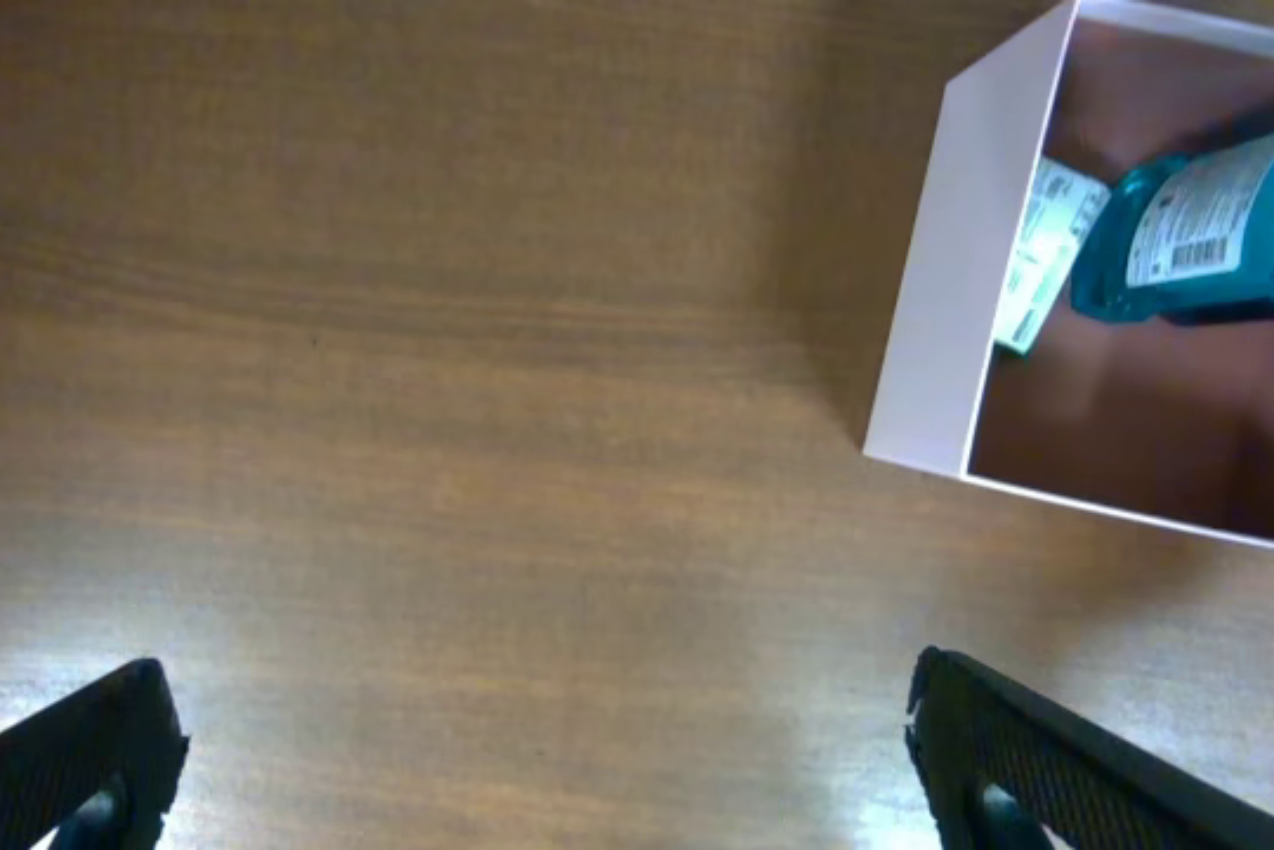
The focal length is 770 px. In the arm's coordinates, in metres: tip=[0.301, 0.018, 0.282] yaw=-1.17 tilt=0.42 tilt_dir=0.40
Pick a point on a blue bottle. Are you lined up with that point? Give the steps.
Blue bottle: pixel (1194, 249)
Spot straight below the gripper: (550, 472)
Error right in the image ≈ 0.262 m
Error up in the image ≈ 0.102 m
Image right, in the arm's axes = (cos(yaw), sin(yaw)) = (cos(-1.17), sin(-1.17)) = (0.390, -0.921)
Image up, in the arm's axes = (-sin(yaw), cos(yaw)) = (0.921, 0.390)
Move = error right × image right + error up × image up = 0.262 × (0.390, -0.921) + 0.102 × (0.921, 0.390) = (0.196, -0.202) m
New position = tip + move = (0.301, 0.018) + (0.196, -0.202) = (0.497, -0.184) m
Distance to move = √(0.196² + (-0.202)²) = 0.281 m
Lined up (within 0.02 m)? 0.281 ≥ 0.02, so no
